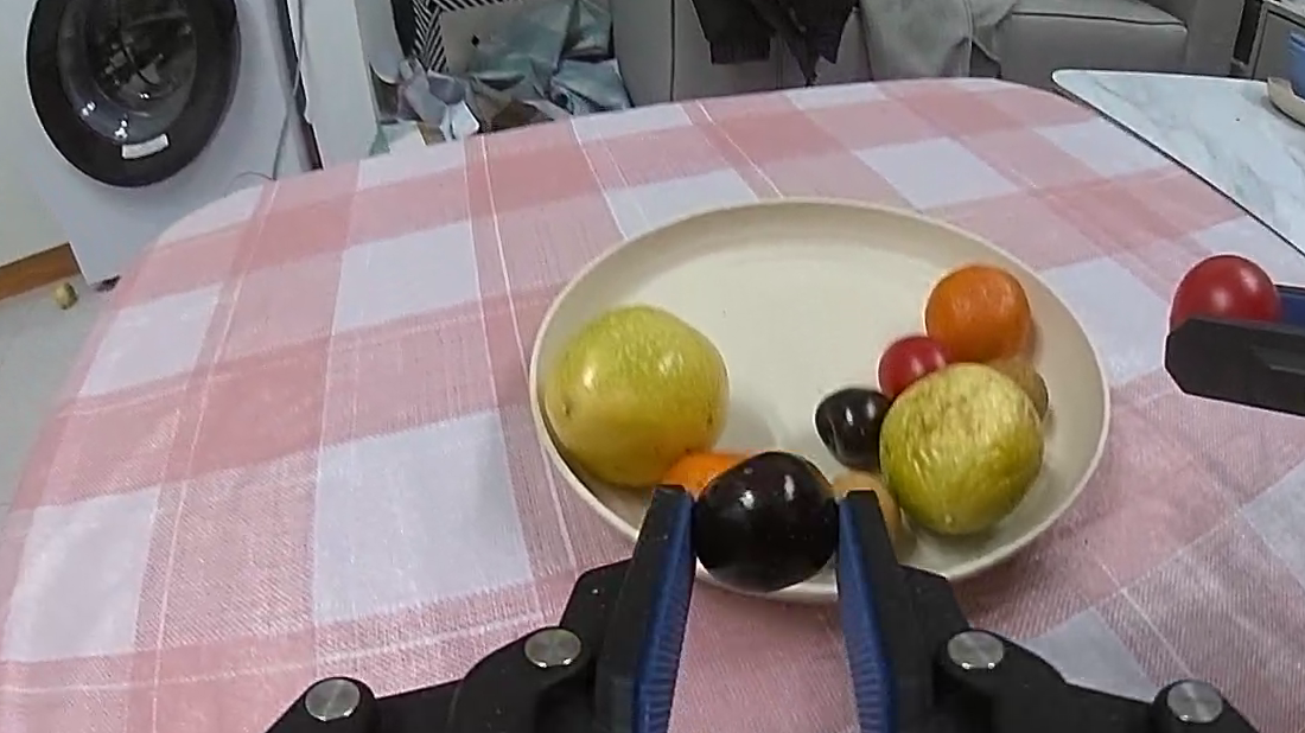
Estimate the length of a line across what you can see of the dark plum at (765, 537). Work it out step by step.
True size ≈ 2.6 cm
Opposite edges: (765, 452), (765, 592)
Size in the image = 592 - 452 = 140 px
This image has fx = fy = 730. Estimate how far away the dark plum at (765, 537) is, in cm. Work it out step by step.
Depth = focal length * true size / size in the image = 730 * 2.6 / 140 = 13.6 cm
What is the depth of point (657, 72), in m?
1.393
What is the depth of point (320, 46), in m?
1.151
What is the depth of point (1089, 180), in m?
0.460
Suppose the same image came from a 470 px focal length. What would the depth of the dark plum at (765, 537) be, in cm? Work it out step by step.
Depth = focal length * true size / size in the image = 470 * 2.6 / 140 = 8.7 cm
